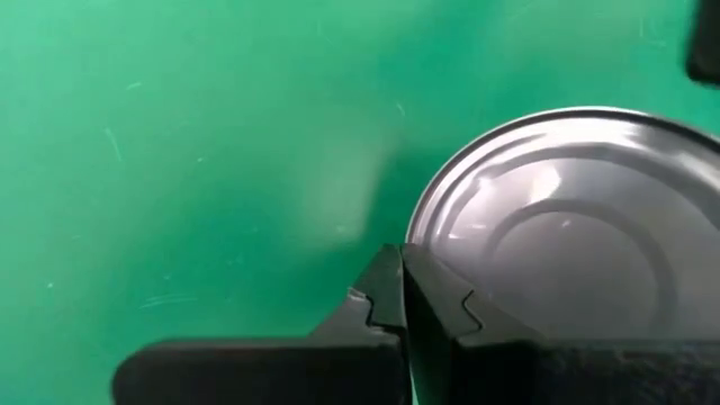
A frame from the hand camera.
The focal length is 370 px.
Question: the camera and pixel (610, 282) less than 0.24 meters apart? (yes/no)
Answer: yes

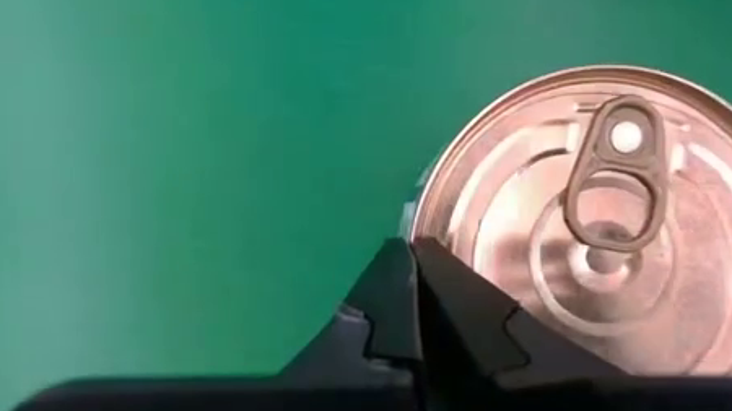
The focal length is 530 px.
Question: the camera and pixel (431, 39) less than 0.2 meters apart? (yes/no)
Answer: yes

